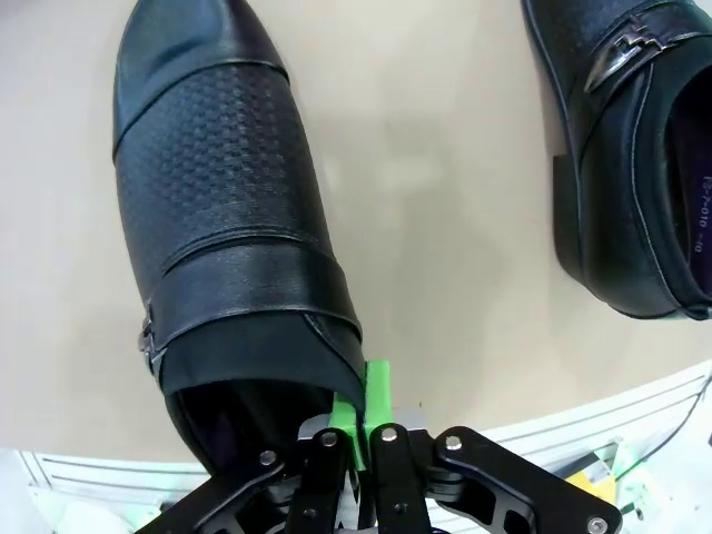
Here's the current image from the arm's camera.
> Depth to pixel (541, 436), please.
It's roughly 16.4 in from the lens.
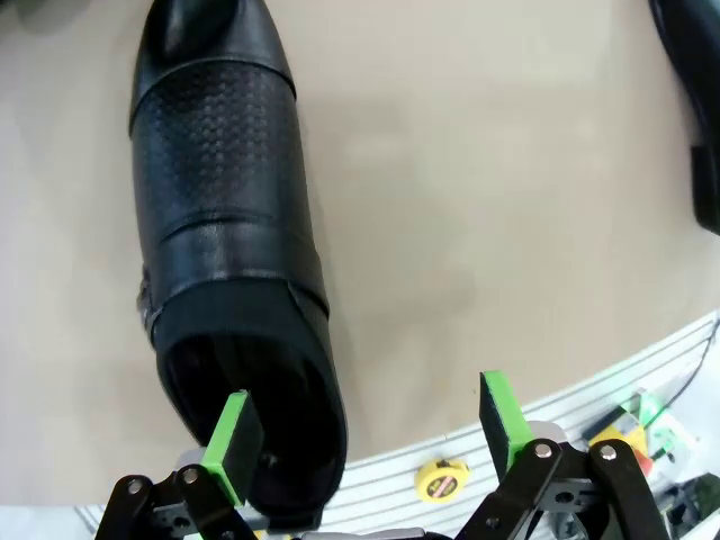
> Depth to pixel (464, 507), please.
It's roughly 19.4 in from the lens.
